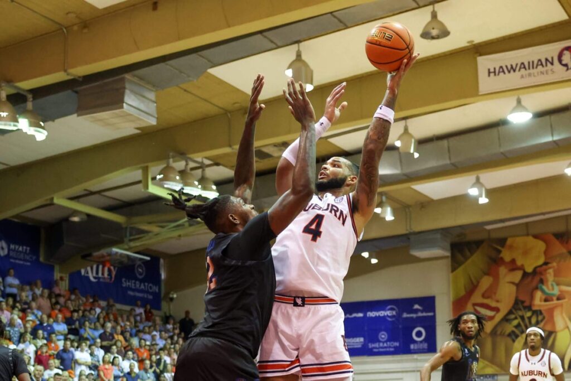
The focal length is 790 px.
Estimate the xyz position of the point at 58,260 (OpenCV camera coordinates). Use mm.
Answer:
(-6730, 2064, 23531)

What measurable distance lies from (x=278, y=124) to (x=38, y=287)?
10292mm

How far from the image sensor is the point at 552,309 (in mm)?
23281

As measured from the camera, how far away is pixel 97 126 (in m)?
15.6

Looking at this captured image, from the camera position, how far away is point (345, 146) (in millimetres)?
17703

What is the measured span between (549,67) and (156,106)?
7.15 metres

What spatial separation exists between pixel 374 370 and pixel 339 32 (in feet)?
52.4

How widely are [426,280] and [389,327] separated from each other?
196 cm

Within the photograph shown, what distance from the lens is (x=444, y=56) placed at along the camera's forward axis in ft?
44.4

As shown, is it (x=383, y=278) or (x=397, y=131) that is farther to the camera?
(x=383, y=278)

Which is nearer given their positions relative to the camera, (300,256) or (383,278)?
(300,256)

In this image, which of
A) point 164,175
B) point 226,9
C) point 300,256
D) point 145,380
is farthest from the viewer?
point 145,380

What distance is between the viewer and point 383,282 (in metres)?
26.9

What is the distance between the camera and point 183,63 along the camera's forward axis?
11.7 metres

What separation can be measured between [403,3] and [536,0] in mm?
2662

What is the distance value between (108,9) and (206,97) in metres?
3.54

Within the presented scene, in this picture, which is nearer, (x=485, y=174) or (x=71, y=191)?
(x=71, y=191)

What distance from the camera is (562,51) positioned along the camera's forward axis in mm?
12516

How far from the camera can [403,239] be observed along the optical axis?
24219mm

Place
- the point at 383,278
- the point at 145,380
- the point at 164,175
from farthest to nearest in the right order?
the point at 383,278
the point at 145,380
the point at 164,175

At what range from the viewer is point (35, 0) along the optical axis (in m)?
11.3

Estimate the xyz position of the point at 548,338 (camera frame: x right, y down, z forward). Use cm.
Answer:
(767, 432, 2314)

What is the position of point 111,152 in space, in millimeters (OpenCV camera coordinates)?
(-3646, -793, 16625)
